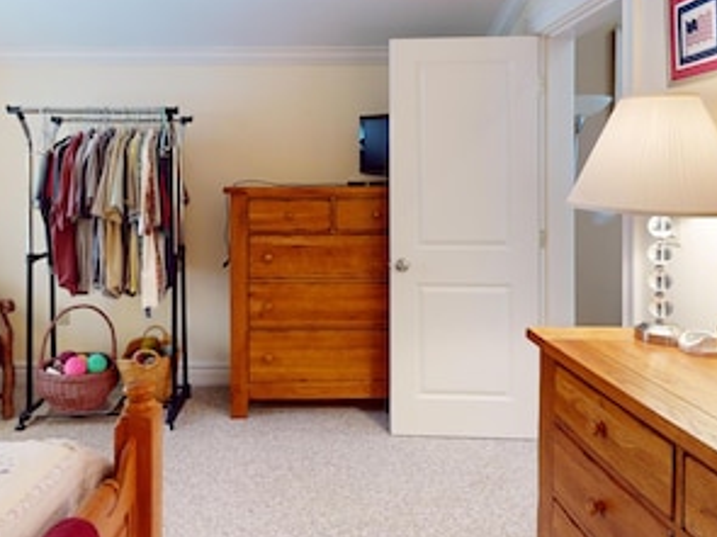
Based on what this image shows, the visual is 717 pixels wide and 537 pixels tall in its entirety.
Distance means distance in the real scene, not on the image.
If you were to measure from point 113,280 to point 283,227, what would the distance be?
88cm

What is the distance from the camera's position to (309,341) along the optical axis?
134 inches

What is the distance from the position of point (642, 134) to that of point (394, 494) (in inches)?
63.8

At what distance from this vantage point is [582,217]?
4178 millimetres

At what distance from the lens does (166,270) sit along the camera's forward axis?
3.23 metres

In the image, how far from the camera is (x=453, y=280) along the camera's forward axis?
3.14 meters

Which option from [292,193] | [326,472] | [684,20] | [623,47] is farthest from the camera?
[292,193]

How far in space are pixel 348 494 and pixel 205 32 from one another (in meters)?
2.46

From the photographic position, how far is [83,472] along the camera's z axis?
135 cm

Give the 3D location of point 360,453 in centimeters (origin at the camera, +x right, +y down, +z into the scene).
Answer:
(0, 81, 300)

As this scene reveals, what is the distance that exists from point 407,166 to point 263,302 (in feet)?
3.28

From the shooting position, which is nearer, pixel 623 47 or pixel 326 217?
pixel 623 47

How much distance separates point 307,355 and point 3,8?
92.2 inches

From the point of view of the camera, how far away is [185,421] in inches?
132

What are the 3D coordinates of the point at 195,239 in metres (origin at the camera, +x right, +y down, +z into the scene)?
(-0.98, -0.18, 3.88)

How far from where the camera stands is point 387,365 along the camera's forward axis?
3444 mm

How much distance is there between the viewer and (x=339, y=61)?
3.79 metres

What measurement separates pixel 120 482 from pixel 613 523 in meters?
1.03

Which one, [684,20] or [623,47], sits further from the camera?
[623,47]

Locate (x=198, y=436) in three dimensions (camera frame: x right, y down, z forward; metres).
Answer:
(-0.77, 0.79, 3.16)

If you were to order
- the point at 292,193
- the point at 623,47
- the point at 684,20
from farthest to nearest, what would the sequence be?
the point at 292,193 → the point at 623,47 → the point at 684,20

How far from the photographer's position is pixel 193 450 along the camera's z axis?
2.98 metres
